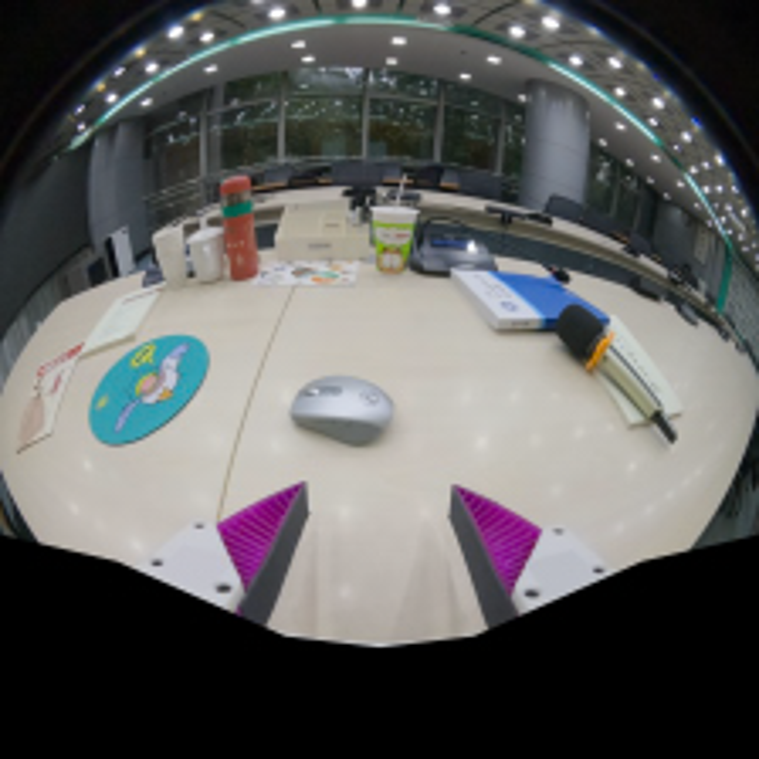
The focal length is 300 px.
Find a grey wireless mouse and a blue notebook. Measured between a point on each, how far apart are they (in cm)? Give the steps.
Grey wireless mouse: at (347, 408), depth ≈ 25.9 cm
Blue notebook: at (506, 303), depth ≈ 45.6 cm
Offset in the image plane ≈ 28.5 cm
Depth offset = 45.6 − 25.9 = 19.7 cm
Straight-line distance = √(offset in the image plane² + depth offset²) = √(28.5² + 19.7²) = 34.6 cm
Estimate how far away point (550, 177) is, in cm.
268.8
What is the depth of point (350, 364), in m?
0.357
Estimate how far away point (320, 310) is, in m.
0.457
